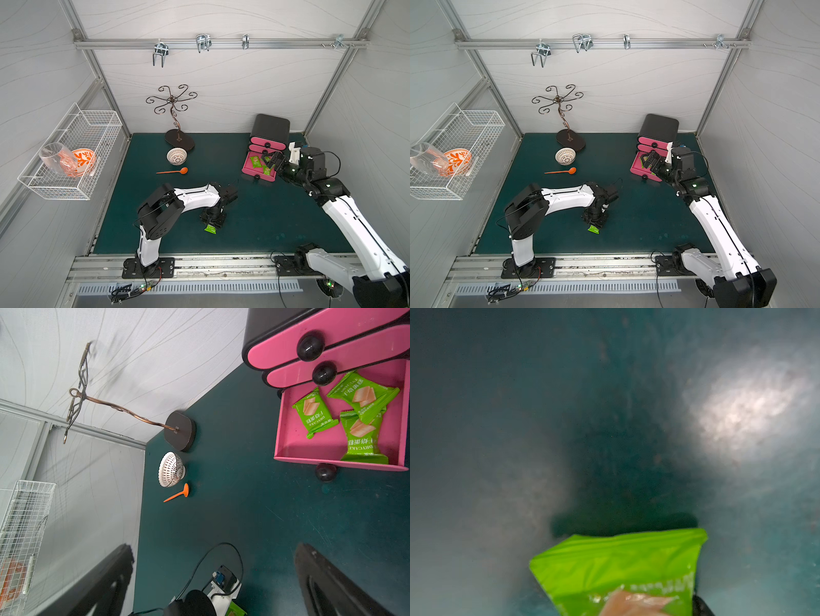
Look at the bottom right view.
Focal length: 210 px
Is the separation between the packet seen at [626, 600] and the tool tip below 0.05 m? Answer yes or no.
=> Yes.
